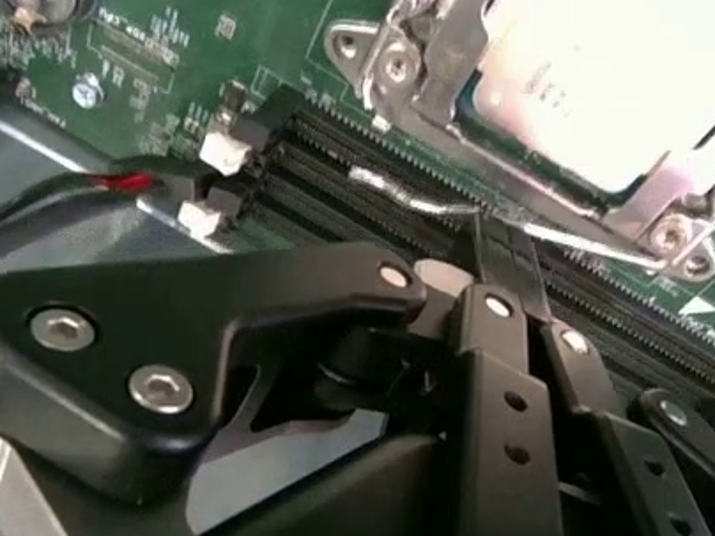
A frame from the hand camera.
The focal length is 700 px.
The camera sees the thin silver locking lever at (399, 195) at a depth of 17.0 centimeters.
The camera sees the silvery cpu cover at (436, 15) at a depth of 13.9 centimeters.
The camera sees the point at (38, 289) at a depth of 8.1 centimeters.
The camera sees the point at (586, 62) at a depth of 13.2 centimeters.
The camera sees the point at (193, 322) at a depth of 8.6 centimeters.
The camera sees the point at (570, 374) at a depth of 11.3 centimeters.
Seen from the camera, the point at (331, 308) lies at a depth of 10.2 centimeters.
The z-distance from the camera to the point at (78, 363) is 7.4 centimeters.
